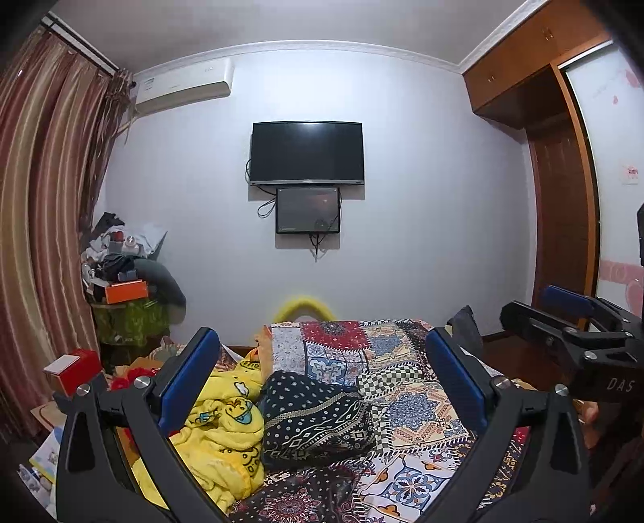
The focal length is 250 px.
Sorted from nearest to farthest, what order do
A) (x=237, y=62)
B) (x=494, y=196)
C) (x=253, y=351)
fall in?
(x=253, y=351) → (x=237, y=62) → (x=494, y=196)

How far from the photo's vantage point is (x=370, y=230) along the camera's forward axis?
1.624 m

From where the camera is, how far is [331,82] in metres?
1.492

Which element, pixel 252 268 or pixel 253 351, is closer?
pixel 253 351

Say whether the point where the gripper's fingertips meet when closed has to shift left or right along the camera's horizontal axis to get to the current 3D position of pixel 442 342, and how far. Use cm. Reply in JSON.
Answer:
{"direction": "right", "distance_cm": 5.7}

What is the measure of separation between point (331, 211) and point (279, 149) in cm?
52.5

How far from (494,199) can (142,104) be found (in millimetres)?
3043

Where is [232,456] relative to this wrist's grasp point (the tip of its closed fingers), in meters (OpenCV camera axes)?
(-0.176, 0.346, 0.212)

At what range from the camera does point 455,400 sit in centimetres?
8.3

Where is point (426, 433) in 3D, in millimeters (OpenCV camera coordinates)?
(217, 367, 392)

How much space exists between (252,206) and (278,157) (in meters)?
0.359

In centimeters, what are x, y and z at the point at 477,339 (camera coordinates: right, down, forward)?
(113.0, 58.3, 149.3)

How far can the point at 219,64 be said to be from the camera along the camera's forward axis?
127.6 centimetres

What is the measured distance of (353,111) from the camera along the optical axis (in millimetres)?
1531

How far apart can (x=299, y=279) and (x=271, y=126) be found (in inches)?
40.85

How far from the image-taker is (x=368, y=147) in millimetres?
1567

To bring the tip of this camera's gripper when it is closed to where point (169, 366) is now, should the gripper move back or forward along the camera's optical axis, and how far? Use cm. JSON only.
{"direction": "back", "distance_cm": 4.9}

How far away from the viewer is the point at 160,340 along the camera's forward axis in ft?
4.449

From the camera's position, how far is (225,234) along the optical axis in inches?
60.94

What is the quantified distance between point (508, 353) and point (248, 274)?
218.8 cm

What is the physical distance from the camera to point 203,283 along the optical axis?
156.1cm

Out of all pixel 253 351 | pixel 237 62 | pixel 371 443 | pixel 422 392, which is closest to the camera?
pixel 371 443

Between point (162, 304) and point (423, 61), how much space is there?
2885 millimetres

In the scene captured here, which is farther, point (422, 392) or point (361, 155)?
point (361, 155)

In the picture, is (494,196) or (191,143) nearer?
(191,143)

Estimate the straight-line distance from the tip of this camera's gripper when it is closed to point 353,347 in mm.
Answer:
761

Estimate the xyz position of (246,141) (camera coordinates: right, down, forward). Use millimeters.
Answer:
(-523, -810, 1496)
